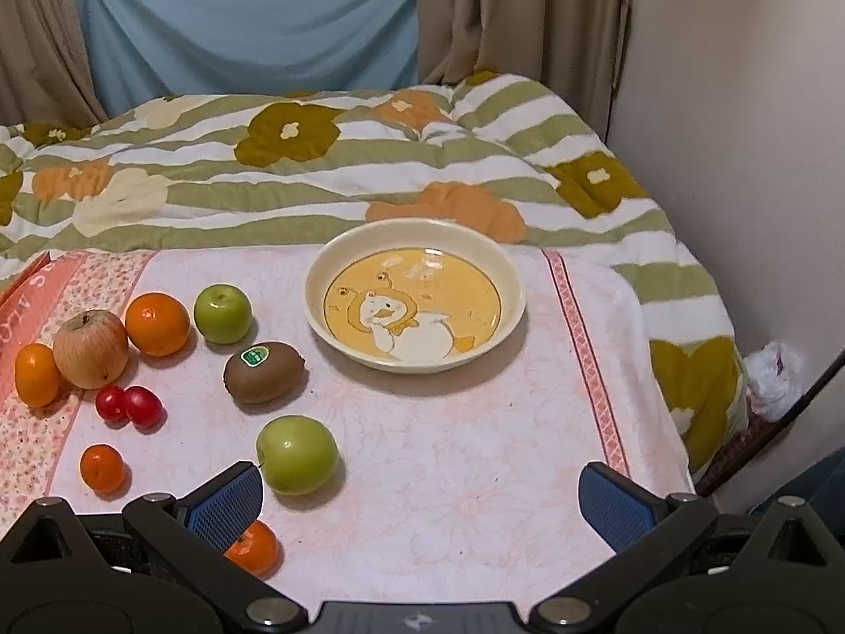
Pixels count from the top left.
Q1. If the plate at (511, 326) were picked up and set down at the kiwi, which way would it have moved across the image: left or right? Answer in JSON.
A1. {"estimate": "left"}

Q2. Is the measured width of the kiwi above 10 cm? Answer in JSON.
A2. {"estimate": false}

